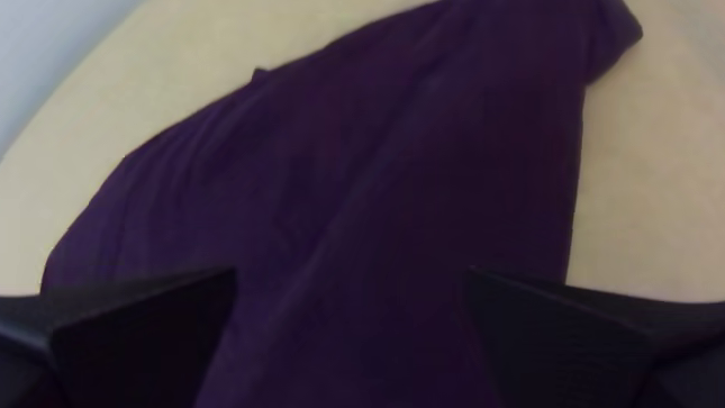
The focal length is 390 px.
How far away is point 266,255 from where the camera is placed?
0.243 m

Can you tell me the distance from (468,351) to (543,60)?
0.194 m

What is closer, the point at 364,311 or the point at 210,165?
the point at 364,311

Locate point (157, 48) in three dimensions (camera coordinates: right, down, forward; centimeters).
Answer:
(-22.3, -16.7, 35.6)

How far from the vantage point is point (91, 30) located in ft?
1.311

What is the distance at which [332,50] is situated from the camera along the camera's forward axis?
0.910 feet

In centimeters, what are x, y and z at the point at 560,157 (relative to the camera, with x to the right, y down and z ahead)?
(12.4, -2.7, 21.9)

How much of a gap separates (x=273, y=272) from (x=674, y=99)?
0.327 m

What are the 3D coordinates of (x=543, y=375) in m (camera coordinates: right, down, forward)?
(0.039, 0.037, 0.071)

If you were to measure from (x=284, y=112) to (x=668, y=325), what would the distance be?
0.847ft

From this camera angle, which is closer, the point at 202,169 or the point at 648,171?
the point at 648,171

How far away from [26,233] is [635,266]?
569 millimetres

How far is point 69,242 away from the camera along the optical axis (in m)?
0.288

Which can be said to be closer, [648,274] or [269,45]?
[648,274]

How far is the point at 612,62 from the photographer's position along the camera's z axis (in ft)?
0.775

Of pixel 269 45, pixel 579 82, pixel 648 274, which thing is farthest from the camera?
pixel 269 45

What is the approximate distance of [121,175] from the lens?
0.954ft

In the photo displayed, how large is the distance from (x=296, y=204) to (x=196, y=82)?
0.569ft

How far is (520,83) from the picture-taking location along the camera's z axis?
23.1 centimetres

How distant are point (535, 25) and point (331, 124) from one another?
0.167m

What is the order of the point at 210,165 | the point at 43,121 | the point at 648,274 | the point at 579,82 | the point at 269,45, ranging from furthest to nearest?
the point at 43,121
the point at 269,45
the point at 210,165
the point at 579,82
the point at 648,274

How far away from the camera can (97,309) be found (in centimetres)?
5.1

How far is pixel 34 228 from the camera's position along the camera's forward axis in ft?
1.044
